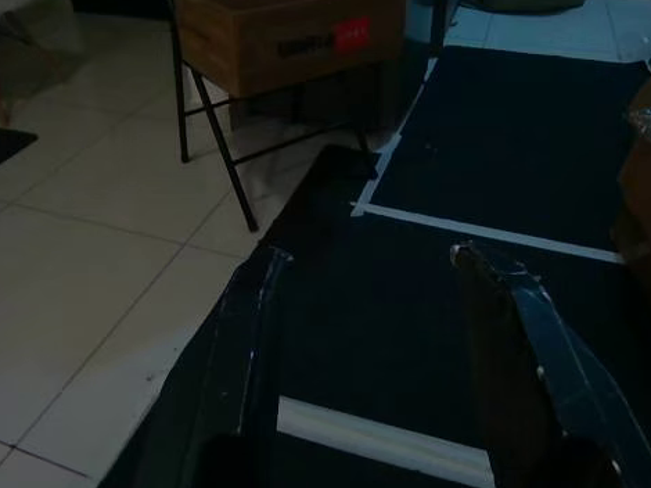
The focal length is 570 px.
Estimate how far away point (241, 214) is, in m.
1.515
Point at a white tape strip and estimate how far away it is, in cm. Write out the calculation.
Pixel: (382, 442)
Edge pixels: (383, 460), (392, 427)
Span in the image = sqrt((392 - 383)^2 + (460 - 427)^2) = 34 px
Physical span: about 5.8 cm
Distance = focal length * physical span / span in the image = 570 * 5.8 / 34 = 97.2 cm
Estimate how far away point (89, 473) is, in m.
0.964
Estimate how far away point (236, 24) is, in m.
1.071
